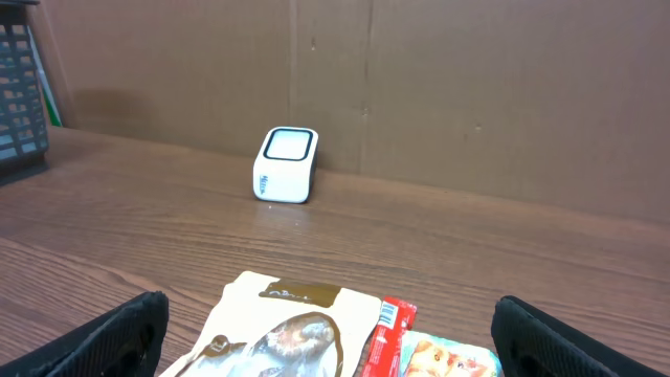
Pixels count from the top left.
- I need the width of the white barcode scanner.
A. 301 mm B. 91 mm C. 165 mm D. 549 mm
- B
- closer one? the white barcode scanner / the teal packet at pixel column 436, row 356
A. the white barcode scanner B. the teal packet
- B
- Distance, the red packet at pixel column 399, row 310 to the white barcode scanner at pixel column 285, row 165?
A. 522 mm B. 277 mm
- B
- Could you estimate how far the red packet at pixel column 399, row 310 is from the camera?
A. 483 mm B. 331 mm C. 226 mm D. 705 mm
- B
